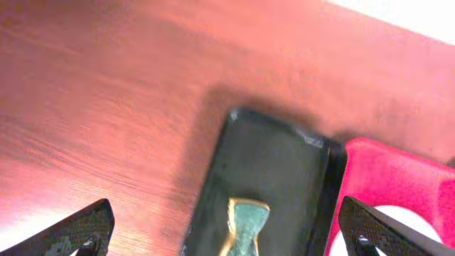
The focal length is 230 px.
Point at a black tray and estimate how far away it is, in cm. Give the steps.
Position in the image: (277, 166)
Endpoints: (206, 179), (331, 221)
Size in the image = √((331 − 206)² + (221 − 179)²) = 132 px
Actual size ≈ 18.8 cm
Depth = focal length × actual size / size in the image = 230 × 18.8 / 132 = 32.8 cm
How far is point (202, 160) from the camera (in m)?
0.35
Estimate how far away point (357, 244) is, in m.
0.08
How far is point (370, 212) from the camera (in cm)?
7.7
